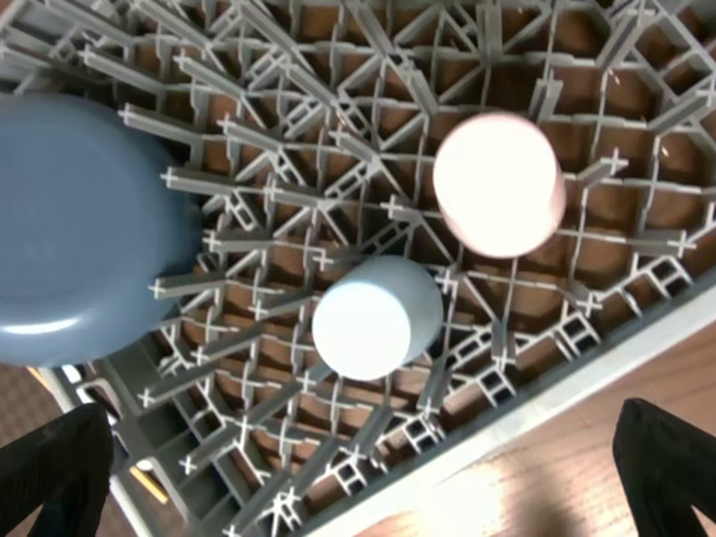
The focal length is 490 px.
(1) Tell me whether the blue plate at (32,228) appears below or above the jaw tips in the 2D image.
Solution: Above.
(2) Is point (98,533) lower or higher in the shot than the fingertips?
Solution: Lower.
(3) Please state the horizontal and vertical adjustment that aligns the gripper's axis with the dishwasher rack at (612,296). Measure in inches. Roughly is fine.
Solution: 6 inches to the right, then 3 inches down.
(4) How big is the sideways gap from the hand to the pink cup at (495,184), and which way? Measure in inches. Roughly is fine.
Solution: 2 inches to the right.
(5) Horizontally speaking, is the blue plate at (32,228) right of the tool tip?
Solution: No.
